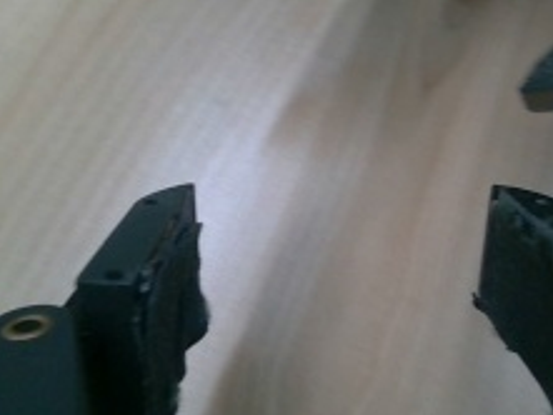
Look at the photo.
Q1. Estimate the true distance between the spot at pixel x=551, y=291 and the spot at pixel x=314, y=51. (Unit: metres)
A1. Somewhere around 0.130 m.

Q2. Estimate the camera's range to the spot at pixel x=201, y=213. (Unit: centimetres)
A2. Looks like 15.9 cm.

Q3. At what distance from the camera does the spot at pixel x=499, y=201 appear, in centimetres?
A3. Somewhere near 9.8 cm.

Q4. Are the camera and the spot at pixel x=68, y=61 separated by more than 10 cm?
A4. Yes

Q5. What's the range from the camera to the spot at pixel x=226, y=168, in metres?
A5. Roughly 0.166 m from the viewpoint.

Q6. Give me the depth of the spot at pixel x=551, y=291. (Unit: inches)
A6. Looks like 3.2 in.

